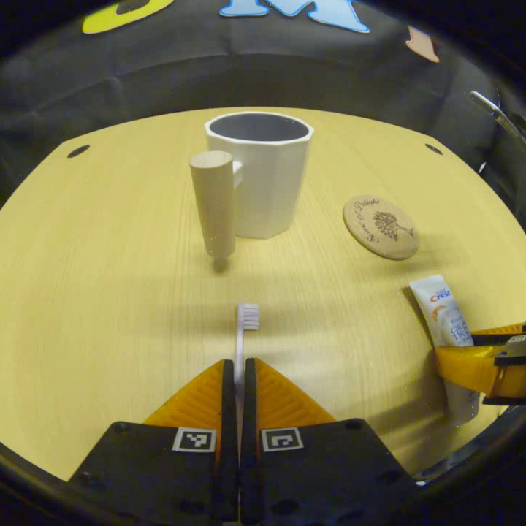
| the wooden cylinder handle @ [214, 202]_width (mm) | 20 |
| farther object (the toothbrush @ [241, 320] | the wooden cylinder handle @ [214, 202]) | toothbrush |
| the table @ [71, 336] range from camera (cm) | 16 |
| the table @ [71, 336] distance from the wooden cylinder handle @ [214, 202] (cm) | 17 |
